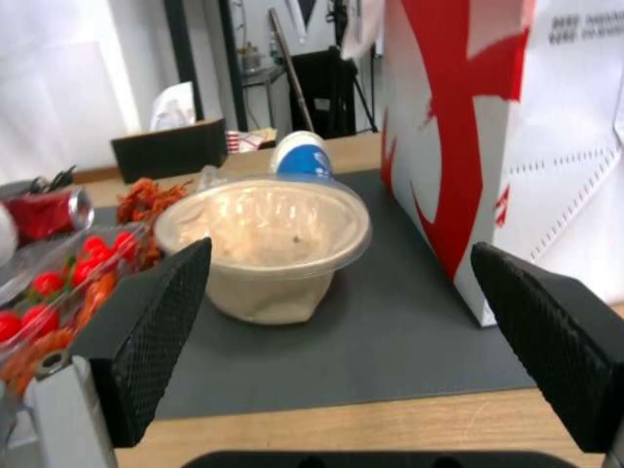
In three-dimensional space, how far apart are the point at (564, 284) and the beige bowl located at (266, 241) in centimeters? Number only. 28.4
is the blue paper cup located at (300, 156) behind the red-and-white takeout bag located at (494, 130) depth-wise
(yes/no) yes
I need to know which is nearer the camera, the point at (576, 75) or the beige bowl located at (266, 241). point at (576, 75)
For this image, determine the depth of the point at (429, 54). Use centimeters. Number only. 26.7
Compare the depth of the point at (277, 82) and the point at (481, 387). Which is farther? point at (277, 82)
In terms of depth, which comes first from the camera: the point at (485, 84) or the point at (403, 210)? point at (485, 84)
does the point at (564, 284) exceed 5.5 cm in distance from the camera
(yes/no) yes
